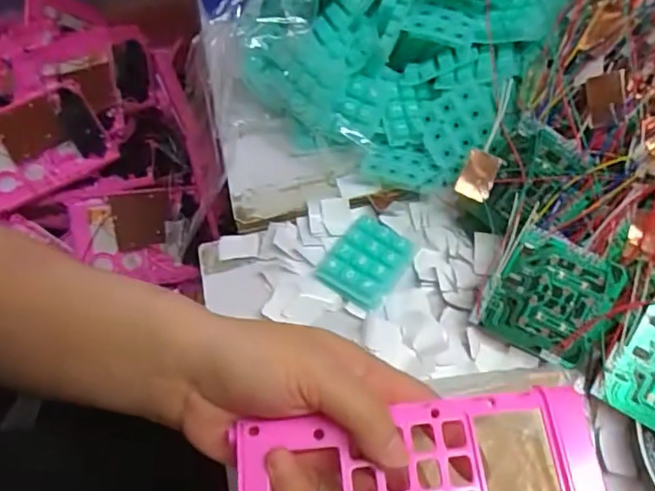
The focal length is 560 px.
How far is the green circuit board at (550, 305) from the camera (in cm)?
35.3
